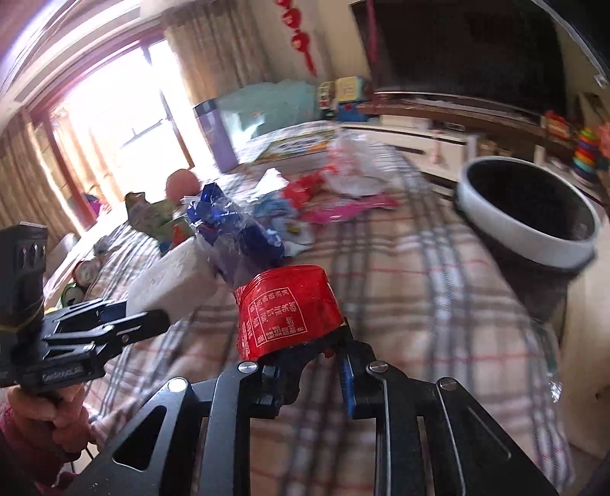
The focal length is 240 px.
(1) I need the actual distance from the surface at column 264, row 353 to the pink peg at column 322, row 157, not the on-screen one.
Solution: This photo doesn't show any pink peg.
(2) Estimate depth: the red wrapper at column 288, row 309.
Solution: Approximately 99 millimeters
